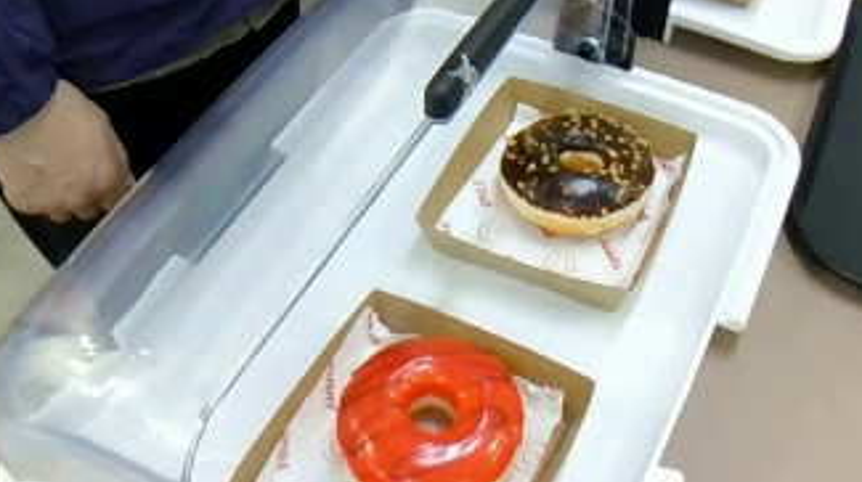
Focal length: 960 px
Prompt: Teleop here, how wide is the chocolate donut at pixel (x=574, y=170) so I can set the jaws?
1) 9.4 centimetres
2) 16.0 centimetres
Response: 1)

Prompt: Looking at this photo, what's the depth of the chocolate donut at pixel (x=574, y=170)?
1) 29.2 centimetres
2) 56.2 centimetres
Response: 2)

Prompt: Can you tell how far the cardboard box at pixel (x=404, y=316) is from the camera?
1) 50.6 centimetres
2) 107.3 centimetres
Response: 1)

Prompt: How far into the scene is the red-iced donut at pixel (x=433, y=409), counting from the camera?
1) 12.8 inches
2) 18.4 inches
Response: 2)

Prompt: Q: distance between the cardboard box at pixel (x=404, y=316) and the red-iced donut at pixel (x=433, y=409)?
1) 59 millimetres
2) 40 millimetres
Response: 1)

